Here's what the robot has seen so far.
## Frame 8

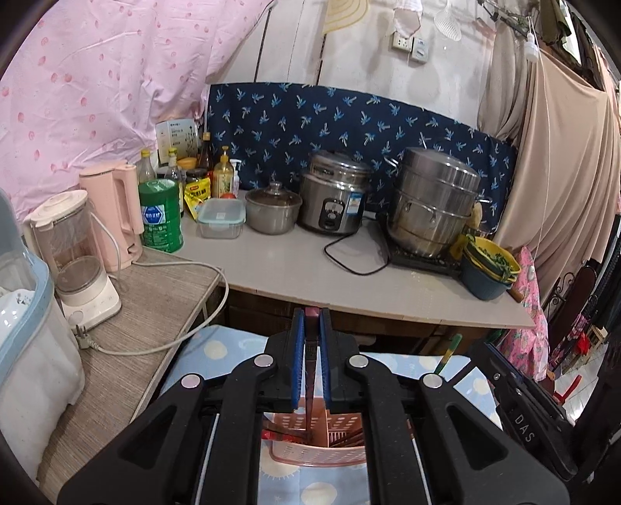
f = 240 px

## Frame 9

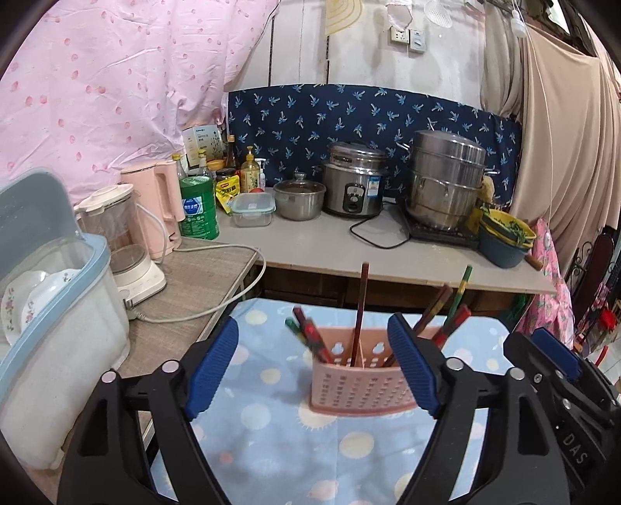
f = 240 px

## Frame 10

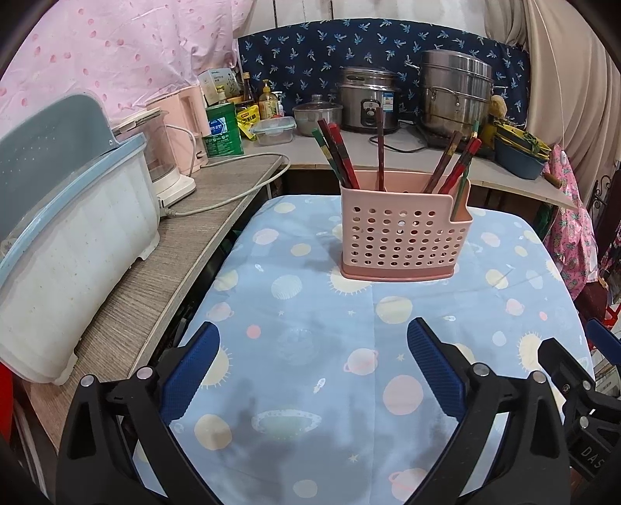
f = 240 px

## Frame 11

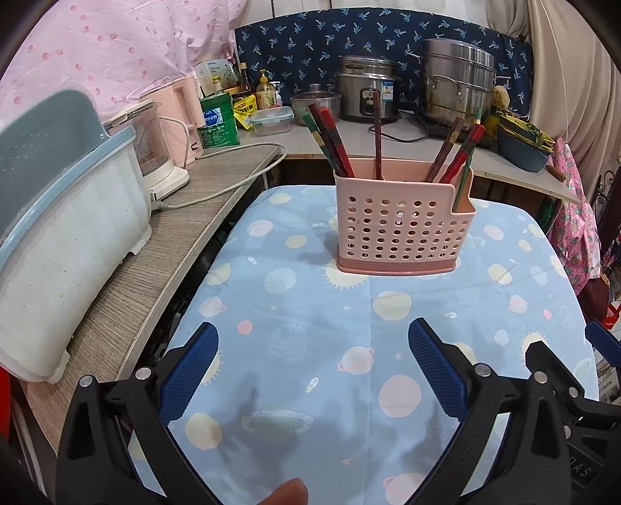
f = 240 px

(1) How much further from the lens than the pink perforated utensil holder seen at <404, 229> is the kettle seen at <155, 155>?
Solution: Depth difference is 210 millimeters.
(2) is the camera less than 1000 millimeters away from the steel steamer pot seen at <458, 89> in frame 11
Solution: Yes
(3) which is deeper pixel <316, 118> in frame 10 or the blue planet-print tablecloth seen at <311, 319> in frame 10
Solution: Pixel <316, 118> in frame 10 is the more distant one.
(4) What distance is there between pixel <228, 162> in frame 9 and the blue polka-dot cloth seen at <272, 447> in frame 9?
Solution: Somewhere around 996 millimeters.
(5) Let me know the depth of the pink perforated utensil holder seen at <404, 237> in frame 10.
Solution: Its depth is about 292 millimeters.
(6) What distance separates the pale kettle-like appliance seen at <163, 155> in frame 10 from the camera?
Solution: Maybe 481 millimeters.
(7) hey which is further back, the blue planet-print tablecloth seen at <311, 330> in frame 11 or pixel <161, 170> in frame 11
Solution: Pixel <161, 170> in frame 11 lies farther out.
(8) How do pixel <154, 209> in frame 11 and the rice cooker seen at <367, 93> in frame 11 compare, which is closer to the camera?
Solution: Pixel <154, 209> in frame 11 is closest.
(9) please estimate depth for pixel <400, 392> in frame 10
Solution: Roughly 222 millimeters from the viewpoint.
